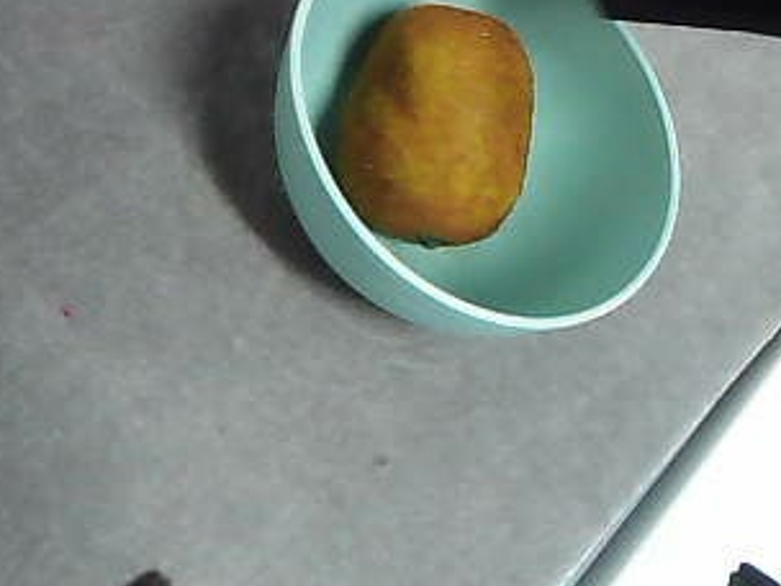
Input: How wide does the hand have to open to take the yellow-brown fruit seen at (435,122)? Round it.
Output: approx. 0.06 m
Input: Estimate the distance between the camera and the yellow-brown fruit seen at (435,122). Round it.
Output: approx. 0.32 m
